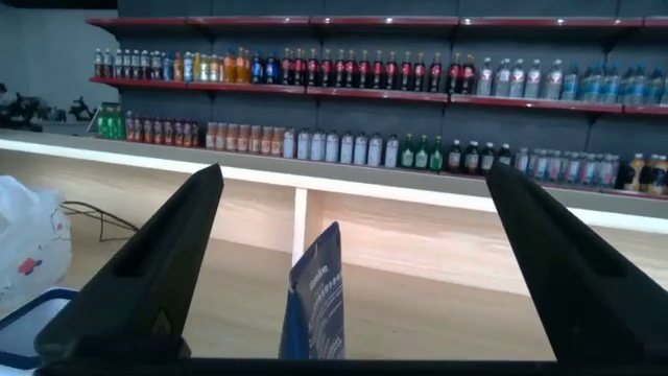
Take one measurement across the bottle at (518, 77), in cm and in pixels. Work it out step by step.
Physical span ≈ 20.1 cm
Edges: (516, 97), (520, 58)
Apparent span = √((520 - 516)² + (97 - 58)²) = 39 px
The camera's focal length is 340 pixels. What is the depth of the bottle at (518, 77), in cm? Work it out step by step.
Depth = focal length × physical span / apparent span = 340 × 20.1 / 39 = 175.2 cm
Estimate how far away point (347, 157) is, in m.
2.201
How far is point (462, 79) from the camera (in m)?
1.818
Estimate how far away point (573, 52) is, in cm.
177.8
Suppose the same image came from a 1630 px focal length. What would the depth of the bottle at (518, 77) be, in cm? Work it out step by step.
Depth = focal length × physical span / apparent span = 1630 × 20.1 / 39 = 840.1 cm
